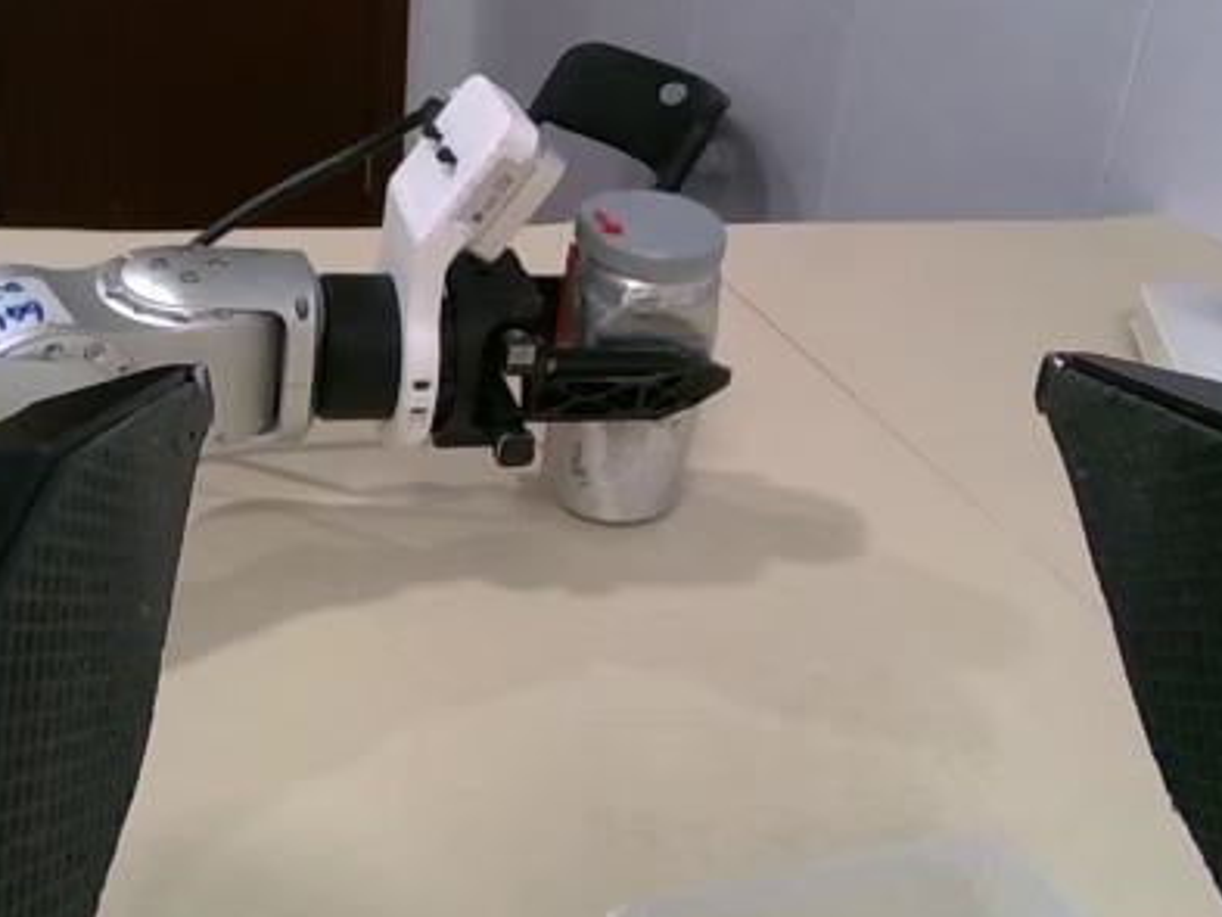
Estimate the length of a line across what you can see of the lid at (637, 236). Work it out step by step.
True size ≈ 5.2 cm
Opposite edges: (576, 236), (726, 236)
Apparent size = 726 − 576 = 150 px
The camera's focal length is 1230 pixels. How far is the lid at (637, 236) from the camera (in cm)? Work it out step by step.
Depth = focal length × true size / apparent size = 1230 × 5.2 / 150 = 42.6 cm
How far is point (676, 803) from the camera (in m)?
0.343
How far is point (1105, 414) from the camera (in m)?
0.091
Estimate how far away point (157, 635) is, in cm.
8.8
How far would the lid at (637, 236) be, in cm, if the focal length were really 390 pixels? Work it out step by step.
Depth = focal length × true size / apparent size = 390 × 5.2 / 150 = 13.5 cm
